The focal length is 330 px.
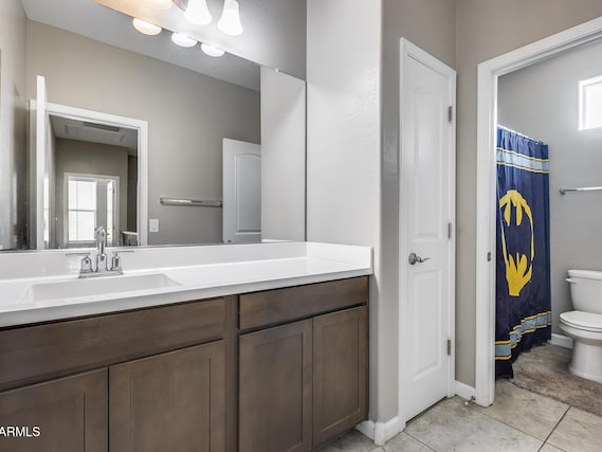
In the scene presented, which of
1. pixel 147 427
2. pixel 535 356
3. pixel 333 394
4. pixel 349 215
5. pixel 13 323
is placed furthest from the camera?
pixel 535 356

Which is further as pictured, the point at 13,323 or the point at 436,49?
the point at 436,49

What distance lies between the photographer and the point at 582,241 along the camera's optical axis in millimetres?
2809

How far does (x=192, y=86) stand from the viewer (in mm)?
1774

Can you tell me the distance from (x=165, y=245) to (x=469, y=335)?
6.19ft

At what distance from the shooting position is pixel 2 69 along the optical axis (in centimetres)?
129

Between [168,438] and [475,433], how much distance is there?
61.4 inches

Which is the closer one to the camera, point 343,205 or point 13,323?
point 13,323

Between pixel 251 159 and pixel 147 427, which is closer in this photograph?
pixel 147 427

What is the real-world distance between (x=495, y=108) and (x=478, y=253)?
0.89 metres

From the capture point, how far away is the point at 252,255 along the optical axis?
1937 millimetres

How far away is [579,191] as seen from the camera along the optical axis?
2.81m

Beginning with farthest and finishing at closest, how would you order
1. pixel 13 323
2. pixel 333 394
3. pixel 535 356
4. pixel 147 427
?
pixel 535 356 → pixel 333 394 → pixel 147 427 → pixel 13 323

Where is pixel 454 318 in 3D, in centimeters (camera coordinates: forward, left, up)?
(211, -99, -60)

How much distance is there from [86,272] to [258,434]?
0.95m

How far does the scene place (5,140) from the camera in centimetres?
130

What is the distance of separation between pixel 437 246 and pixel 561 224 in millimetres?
1786

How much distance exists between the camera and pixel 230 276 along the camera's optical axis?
1.51 metres

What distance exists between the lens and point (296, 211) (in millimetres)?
2100

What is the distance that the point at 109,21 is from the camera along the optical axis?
1506mm

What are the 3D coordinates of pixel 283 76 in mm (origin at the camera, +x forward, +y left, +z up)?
(2054, 112, 936)

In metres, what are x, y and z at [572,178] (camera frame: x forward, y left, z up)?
(2.86, -2.39, 0.42)

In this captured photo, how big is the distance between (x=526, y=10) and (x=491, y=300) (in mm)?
1664
